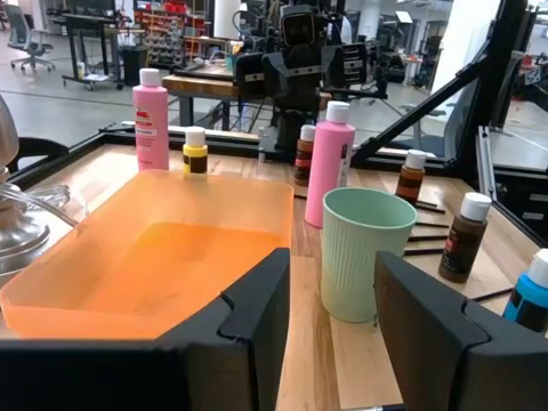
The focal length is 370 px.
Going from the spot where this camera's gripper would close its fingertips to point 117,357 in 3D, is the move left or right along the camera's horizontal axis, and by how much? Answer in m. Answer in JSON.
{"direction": "left", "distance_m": 0.033}

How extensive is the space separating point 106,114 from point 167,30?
1.123 m

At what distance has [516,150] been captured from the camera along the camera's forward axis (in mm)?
2945

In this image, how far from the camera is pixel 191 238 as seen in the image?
0.490 m

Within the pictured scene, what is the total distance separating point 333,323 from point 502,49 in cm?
66.2

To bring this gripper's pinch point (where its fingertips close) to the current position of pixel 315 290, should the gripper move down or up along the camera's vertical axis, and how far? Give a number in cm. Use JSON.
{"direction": "down", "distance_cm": 7.7}

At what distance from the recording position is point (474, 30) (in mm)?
3246

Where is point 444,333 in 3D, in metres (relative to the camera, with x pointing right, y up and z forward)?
(0.030, -0.023, 0.063)

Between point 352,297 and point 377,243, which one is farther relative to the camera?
point 352,297

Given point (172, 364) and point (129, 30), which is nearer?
point (172, 364)

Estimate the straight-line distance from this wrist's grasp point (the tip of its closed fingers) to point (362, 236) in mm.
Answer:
202

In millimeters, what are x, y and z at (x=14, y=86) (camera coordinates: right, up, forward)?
(-2762, 1272, 4126)

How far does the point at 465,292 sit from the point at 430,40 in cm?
435.6

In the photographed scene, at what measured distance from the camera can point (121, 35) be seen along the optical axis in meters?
4.038

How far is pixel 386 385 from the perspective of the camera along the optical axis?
30.4 cm

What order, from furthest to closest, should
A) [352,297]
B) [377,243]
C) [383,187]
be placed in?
[383,187], [352,297], [377,243]

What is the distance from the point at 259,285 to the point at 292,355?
10.79 inches

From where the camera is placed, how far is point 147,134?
0.620 meters

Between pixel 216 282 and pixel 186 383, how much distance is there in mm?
383

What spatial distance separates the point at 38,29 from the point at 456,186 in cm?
518.3

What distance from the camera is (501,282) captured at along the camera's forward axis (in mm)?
464

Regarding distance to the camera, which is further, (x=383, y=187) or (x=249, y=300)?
(x=383, y=187)

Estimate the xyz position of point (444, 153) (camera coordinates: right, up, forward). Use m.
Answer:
(0.433, 0.132, 0.908)

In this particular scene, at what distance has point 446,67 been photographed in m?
3.558

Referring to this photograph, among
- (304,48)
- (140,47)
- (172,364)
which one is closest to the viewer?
(172,364)

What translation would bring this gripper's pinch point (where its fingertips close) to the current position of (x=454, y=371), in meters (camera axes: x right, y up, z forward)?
(0.013, -0.008, -0.048)

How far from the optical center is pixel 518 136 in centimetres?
325.1
